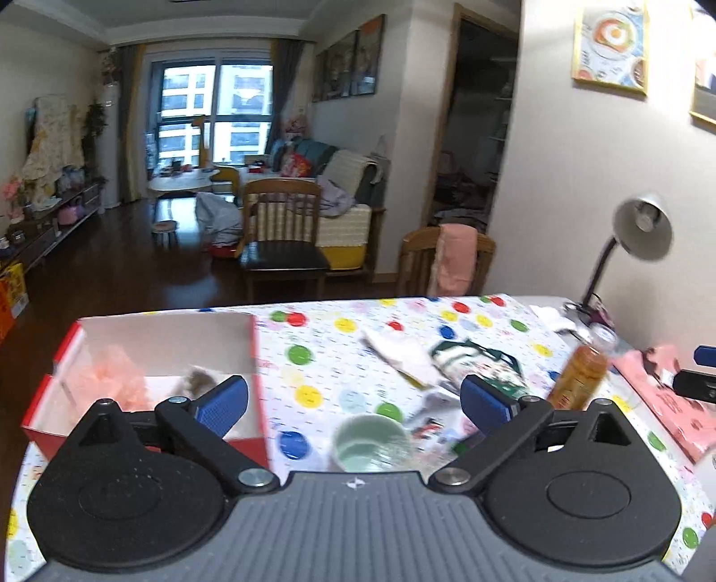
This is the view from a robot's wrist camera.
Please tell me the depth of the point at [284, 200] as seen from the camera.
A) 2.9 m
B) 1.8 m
B
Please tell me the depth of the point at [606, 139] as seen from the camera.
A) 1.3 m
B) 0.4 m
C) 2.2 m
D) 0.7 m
D
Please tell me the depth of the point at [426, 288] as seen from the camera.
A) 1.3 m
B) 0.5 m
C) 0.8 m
A
